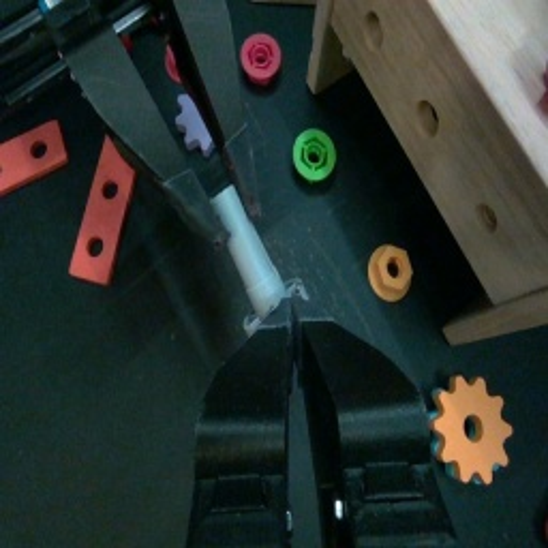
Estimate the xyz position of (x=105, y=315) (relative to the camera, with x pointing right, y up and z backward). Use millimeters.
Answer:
(-121, -23, -239)

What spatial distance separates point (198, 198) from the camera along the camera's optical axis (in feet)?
0.495

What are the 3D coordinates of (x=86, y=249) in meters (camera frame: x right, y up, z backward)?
(-0.138, 0.013, -0.245)

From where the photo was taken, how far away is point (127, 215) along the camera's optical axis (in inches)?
9.99

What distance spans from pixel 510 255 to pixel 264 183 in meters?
0.167

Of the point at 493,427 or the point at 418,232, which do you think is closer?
the point at 493,427

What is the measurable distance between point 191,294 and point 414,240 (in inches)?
6.75

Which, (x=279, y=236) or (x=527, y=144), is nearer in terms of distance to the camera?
(x=527, y=144)

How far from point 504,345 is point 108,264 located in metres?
0.293

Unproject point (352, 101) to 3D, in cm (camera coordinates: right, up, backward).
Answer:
(6.5, 10.8, -28.4)

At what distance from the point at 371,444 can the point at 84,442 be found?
8.54 inches

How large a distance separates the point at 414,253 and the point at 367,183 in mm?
55

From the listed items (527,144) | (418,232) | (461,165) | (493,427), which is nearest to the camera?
(527,144)

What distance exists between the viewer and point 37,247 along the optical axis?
24.7 centimetres

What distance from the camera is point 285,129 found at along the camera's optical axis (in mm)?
276

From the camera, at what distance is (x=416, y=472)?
0.071 metres

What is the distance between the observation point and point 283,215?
26.0cm

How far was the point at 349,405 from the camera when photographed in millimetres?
74

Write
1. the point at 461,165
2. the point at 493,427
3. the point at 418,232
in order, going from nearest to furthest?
the point at 461,165 < the point at 493,427 < the point at 418,232

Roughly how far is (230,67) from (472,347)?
21.8 cm

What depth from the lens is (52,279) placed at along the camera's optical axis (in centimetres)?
24.2

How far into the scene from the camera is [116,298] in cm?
24.2

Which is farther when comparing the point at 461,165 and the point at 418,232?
the point at 418,232
